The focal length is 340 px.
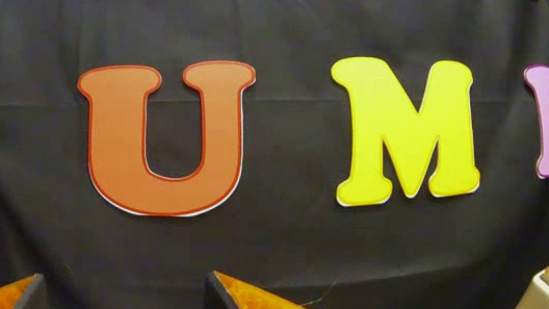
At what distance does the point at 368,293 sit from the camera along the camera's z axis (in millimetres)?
564

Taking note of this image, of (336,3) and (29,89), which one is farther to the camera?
(336,3)

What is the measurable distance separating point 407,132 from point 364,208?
163 mm

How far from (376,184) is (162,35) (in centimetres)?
46.2

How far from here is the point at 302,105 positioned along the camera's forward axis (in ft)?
1.765

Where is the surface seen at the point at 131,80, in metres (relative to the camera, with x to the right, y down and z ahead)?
(-0.229, -0.140, 0.495)

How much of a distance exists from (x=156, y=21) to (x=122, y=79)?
0.133 metres

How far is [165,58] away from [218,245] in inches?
14.09

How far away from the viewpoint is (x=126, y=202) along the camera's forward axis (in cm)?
48.7

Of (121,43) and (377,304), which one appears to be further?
(377,304)

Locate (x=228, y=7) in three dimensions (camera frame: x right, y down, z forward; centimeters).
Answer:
(-6.1, -28.3, 51.9)

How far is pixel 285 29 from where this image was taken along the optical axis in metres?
0.534

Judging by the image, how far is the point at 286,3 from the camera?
532 millimetres

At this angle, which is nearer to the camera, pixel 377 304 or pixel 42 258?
pixel 42 258

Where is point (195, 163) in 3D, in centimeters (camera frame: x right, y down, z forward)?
(-12.4, 1.7, 51.4)

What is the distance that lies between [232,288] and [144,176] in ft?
1.310

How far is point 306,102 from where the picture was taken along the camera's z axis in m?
0.539

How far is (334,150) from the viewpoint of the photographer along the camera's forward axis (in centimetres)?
54.6

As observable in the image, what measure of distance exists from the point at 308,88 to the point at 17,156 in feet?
1.717

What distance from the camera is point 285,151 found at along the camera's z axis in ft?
1.751

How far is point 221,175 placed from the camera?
0.515 m
